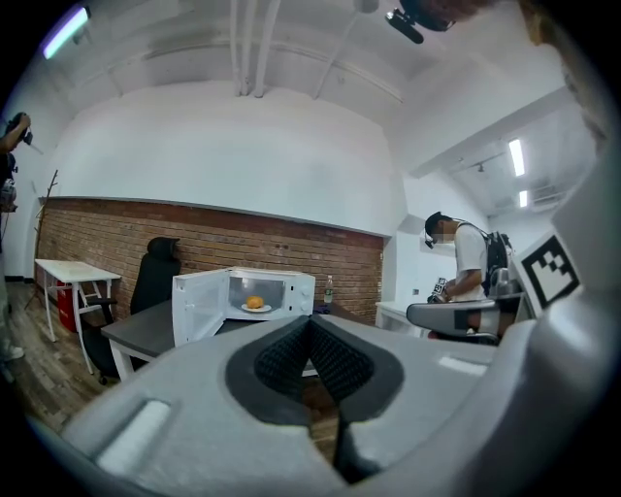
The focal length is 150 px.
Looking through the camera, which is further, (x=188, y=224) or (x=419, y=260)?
(x=419, y=260)

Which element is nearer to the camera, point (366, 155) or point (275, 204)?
point (275, 204)

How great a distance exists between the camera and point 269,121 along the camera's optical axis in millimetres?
1163

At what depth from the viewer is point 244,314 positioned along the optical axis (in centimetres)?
64.3

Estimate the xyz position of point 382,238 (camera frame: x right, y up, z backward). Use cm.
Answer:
(81.5, 9.3, -158.3)

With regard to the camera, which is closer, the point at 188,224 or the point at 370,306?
the point at 188,224

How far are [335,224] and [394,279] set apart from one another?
83.3cm

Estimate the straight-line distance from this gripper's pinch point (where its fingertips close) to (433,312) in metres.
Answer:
0.12

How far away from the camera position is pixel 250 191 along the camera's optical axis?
1063 mm

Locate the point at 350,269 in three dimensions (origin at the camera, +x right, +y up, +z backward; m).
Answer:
(0.386, -0.229, -1.414)

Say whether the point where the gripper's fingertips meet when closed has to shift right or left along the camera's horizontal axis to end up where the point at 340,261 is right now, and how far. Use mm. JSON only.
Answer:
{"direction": "right", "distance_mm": 264}

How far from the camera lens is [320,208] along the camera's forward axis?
4.029 ft

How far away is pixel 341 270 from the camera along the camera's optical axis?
1.38m

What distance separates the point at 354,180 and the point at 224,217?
1270 millimetres

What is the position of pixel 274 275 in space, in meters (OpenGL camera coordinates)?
(-0.187, -0.144, -0.707)

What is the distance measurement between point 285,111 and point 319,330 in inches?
75.52

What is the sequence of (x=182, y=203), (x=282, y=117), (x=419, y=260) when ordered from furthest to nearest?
(x=419, y=260), (x=282, y=117), (x=182, y=203)

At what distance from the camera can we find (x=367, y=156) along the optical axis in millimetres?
1491

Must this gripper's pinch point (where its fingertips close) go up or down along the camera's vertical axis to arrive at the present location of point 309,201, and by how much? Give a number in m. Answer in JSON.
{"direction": "up", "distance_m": 0.433}

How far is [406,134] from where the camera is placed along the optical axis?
4.757 feet

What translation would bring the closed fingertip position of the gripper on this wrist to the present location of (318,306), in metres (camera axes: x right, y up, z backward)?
(0.044, -0.395, -0.937)

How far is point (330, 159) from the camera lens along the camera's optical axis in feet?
4.33

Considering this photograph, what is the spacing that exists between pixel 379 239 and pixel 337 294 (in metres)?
0.79

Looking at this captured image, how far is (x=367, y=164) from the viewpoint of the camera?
57.85 inches

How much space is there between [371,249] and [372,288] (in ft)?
1.38

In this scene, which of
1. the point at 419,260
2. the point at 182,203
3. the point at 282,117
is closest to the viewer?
the point at 182,203

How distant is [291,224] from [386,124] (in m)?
2.24
